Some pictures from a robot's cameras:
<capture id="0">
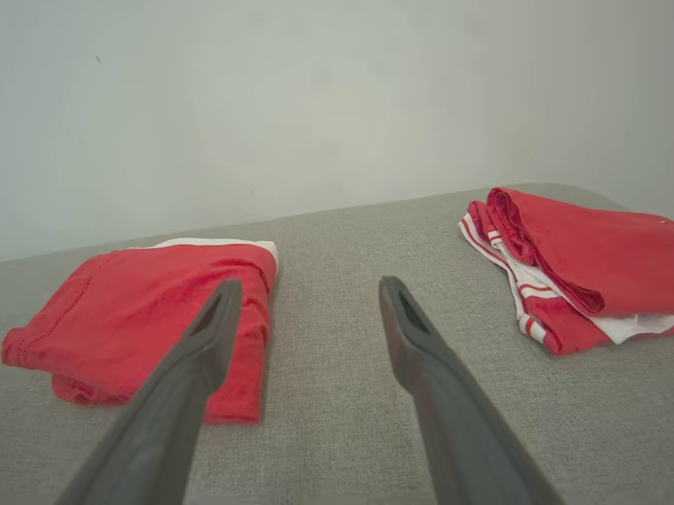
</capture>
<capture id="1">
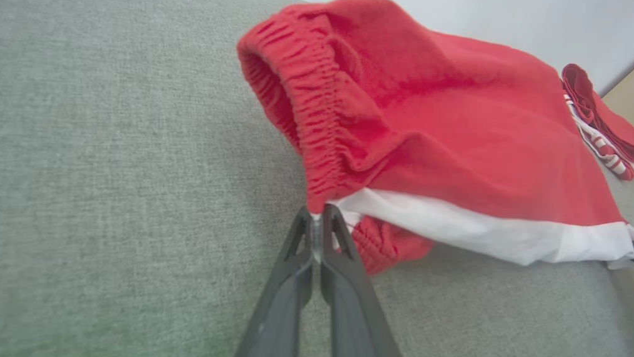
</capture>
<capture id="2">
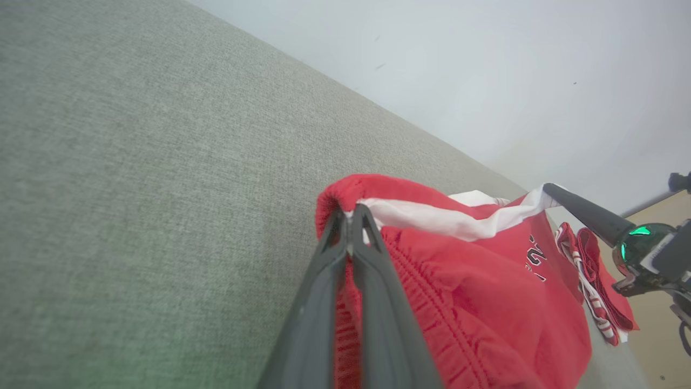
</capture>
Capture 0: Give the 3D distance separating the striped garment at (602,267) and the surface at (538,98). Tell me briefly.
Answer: Best guess: 472 mm.
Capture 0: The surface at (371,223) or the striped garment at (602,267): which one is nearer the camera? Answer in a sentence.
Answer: It looks like the striped garment at (602,267) is nearer.
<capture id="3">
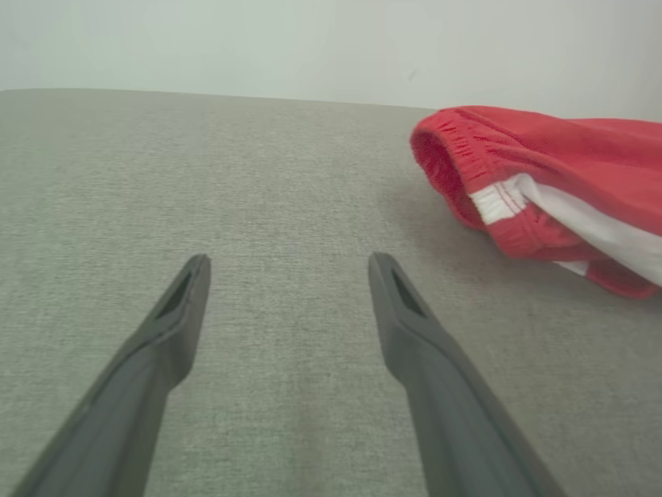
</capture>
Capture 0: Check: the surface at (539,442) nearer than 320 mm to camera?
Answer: Yes.
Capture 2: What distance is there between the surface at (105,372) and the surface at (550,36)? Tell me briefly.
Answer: Looks like 706 mm.
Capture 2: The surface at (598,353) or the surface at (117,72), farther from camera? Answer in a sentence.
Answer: I'd go with the surface at (598,353).
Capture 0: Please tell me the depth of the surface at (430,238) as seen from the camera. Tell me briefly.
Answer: Estimated at 368 mm.
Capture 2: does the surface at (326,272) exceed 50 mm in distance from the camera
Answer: Yes.
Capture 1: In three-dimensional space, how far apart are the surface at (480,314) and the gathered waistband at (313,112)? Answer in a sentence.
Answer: I get 134 mm.
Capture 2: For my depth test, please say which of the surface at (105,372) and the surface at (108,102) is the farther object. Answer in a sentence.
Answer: That would be the surface at (108,102).
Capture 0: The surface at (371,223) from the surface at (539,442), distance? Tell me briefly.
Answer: About 288 mm apart.
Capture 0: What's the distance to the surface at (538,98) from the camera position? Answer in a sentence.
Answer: It's roughly 610 mm from the lens.
